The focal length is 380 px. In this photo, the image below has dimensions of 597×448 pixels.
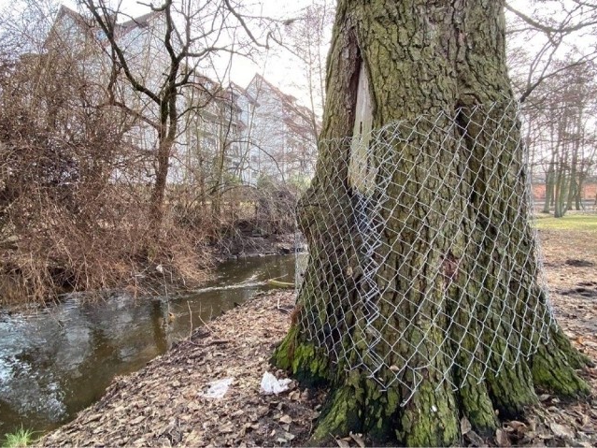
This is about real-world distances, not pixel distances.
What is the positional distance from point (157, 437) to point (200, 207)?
8216 millimetres

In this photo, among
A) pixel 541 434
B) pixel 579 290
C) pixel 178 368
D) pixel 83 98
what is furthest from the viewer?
pixel 83 98

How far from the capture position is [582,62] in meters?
7.36

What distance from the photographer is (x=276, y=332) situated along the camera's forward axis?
377 centimetres

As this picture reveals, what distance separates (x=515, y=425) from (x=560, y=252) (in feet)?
25.3

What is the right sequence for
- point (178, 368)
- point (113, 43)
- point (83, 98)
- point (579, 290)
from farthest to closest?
point (113, 43) → point (83, 98) → point (579, 290) → point (178, 368)

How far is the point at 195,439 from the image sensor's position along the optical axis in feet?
6.73

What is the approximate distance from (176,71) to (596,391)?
31.4 ft

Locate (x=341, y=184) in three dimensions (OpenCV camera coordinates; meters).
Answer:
(0.25, -0.23, 2.24)

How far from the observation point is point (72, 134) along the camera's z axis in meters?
6.04

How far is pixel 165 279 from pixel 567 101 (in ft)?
37.1

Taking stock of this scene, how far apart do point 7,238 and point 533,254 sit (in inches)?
245

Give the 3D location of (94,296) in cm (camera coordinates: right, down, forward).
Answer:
(-368, 131, 657)

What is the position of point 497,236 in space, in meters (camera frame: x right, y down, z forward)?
(1.04, 0.06, 2.06)

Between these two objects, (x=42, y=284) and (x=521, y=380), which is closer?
(x=521, y=380)

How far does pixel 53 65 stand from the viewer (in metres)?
6.04

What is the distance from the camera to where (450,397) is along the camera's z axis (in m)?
1.80

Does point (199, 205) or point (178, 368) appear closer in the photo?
point (178, 368)

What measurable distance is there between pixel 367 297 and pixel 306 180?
8681 mm

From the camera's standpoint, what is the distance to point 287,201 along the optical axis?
12344 millimetres

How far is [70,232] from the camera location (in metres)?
5.63

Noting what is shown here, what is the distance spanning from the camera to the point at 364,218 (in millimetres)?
2075

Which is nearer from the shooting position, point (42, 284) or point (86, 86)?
point (42, 284)
